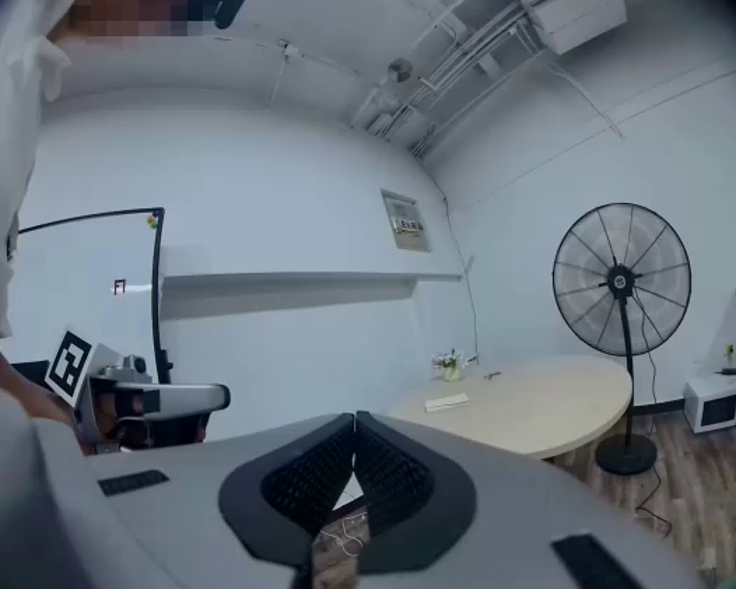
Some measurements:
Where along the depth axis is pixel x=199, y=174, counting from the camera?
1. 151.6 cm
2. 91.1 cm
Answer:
2
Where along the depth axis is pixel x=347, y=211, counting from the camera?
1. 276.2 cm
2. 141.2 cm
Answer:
2
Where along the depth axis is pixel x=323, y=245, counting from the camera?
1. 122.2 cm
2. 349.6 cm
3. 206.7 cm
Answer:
1
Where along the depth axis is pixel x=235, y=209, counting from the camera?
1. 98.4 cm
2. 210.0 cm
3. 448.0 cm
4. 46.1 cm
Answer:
1
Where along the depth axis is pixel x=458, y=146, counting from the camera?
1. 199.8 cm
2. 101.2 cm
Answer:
1
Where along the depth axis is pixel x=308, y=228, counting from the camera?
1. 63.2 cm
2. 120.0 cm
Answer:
2
